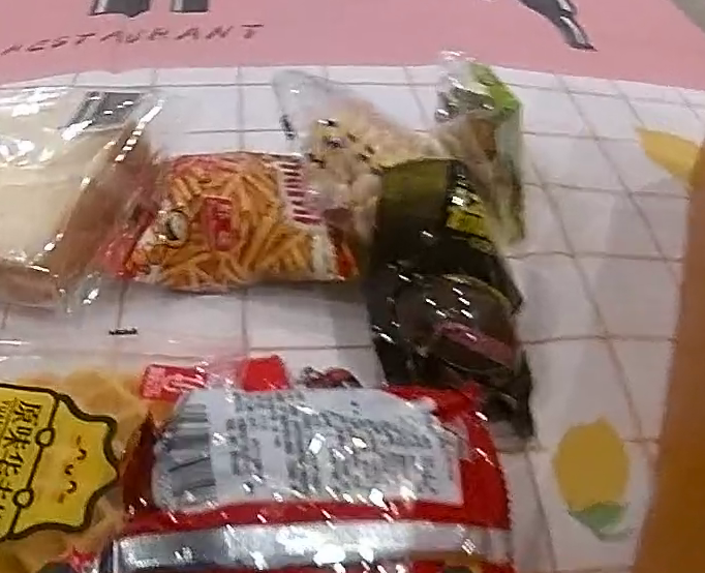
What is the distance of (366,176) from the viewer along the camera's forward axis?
0.274m

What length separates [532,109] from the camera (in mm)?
418

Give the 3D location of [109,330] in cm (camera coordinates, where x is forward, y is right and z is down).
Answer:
(28.1, -9.1, 1.5)

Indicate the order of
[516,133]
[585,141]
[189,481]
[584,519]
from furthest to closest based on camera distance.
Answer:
1. [585,141]
2. [516,133]
3. [584,519]
4. [189,481]

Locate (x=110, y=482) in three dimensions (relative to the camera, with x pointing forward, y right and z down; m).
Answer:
(0.201, -0.067, 0.053)

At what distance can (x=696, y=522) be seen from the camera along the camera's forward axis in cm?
18.4

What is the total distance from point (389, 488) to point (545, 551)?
73mm

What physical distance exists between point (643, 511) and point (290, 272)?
0.152 metres

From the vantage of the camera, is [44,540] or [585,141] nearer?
[44,540]

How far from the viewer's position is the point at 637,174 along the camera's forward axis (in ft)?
1.257

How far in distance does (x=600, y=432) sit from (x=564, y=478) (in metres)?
0.025

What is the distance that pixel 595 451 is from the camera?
0.845 feet

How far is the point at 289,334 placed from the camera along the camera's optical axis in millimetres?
287

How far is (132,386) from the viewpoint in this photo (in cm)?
22.8

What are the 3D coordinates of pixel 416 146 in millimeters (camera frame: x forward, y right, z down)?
(299, 25, -55)

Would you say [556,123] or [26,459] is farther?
[556,123]

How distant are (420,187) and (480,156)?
1.96 inches

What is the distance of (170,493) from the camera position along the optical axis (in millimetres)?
180

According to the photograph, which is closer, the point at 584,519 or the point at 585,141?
the point at 584,519

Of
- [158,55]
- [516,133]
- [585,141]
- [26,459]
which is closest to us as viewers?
[26,459]

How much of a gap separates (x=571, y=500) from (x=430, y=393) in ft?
0.214

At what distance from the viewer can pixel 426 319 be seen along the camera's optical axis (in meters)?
0.261

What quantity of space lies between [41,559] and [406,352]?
0.135 metres
